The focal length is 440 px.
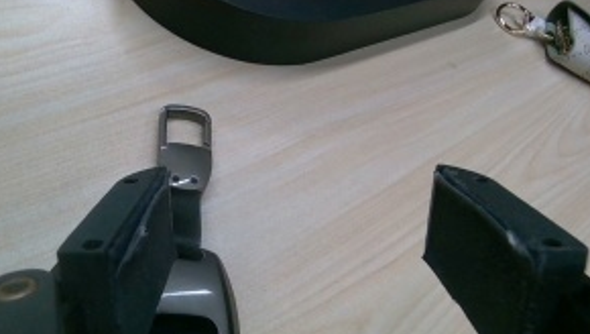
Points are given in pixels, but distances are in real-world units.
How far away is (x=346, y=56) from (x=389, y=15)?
30 mm

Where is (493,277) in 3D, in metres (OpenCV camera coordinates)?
(0.034, 0.019, 0.079)

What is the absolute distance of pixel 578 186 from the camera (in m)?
0.266

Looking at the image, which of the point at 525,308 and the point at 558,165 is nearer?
the point at 525,308

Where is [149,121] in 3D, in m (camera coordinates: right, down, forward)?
(-0.060, -0.019, 0.177)

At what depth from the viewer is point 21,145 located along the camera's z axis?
150 millimetres

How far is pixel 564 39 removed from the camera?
1.072 feet

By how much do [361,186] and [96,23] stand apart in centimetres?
14.0

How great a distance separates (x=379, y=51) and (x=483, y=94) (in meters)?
0.072

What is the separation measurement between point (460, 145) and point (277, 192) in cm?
11.6

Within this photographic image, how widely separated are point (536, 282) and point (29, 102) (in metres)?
0.170

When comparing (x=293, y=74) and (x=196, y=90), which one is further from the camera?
(x=293, y=74)

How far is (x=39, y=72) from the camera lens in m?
0.169

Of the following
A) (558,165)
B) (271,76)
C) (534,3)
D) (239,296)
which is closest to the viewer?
(239,296)

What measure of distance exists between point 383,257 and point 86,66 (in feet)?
0.484

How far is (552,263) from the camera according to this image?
68mm

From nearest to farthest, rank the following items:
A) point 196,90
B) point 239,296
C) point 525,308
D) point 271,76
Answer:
1. point 525,308
2. point 239,296
3. point 196,90
4. point 271,76

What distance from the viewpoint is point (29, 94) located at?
0.162m

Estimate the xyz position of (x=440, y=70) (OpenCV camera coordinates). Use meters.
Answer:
(0.088, -0.059, 0.277)

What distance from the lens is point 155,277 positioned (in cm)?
8.7

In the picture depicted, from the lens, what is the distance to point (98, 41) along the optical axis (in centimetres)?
18.8

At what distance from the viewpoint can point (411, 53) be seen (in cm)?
27.4

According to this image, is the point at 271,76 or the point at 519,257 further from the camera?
the point at 271,76
